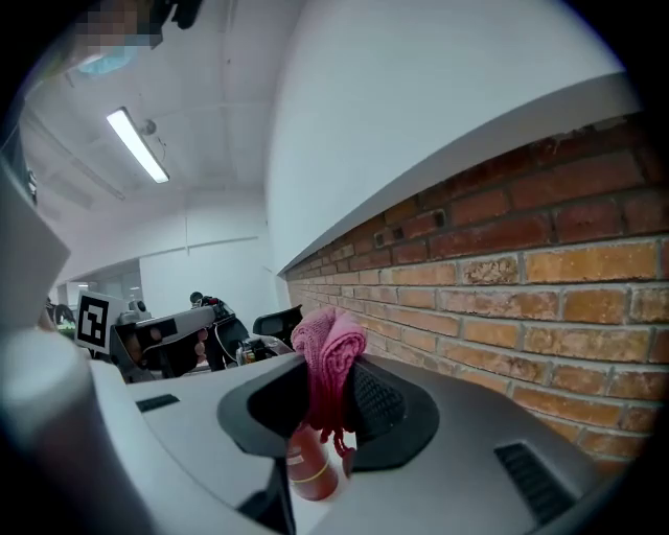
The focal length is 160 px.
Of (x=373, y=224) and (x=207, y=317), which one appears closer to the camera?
(x=207, y=317)

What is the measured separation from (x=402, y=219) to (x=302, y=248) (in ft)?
1.642

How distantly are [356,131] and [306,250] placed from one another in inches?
22.69

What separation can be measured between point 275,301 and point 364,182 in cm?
263.6

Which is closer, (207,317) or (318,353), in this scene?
(318,353)

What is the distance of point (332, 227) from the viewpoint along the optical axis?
1.468 ft

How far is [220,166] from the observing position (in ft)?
6.093

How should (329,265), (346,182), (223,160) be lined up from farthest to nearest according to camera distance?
(223,160), (329,265), (346,182)

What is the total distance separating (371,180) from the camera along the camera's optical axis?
0.254 meters

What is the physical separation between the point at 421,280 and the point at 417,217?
0.497 ft

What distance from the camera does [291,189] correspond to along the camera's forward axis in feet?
2.619

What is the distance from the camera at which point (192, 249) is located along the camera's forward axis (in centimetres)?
215.0

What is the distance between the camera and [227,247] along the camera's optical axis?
2.407 metres

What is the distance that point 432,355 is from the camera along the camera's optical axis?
0.339 metres

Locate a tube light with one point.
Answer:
(139, 143)

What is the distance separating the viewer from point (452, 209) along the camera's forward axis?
0.255 metres

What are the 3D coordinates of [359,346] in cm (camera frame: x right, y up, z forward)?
(1.8, -4.4, 9.4)

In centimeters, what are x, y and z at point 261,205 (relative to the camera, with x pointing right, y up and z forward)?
(-126.4, 132.2, 266.6)
